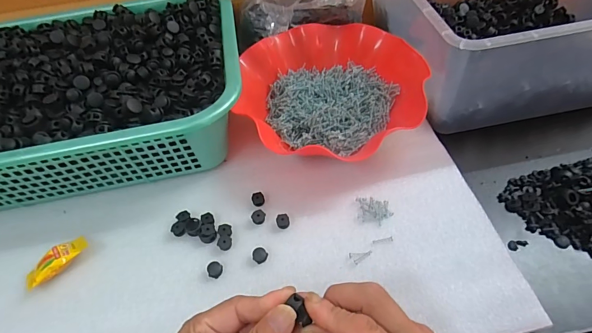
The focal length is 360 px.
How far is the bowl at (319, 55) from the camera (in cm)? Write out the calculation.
Opposite edges: (230, 109), (427, 109)
Physical size: about 24.1 cm
Apparent size = 427 - 230 = 197 px
Depth = focal length * physical size / apparent size = 360 * 24.1 / 197 = 44.0 cm
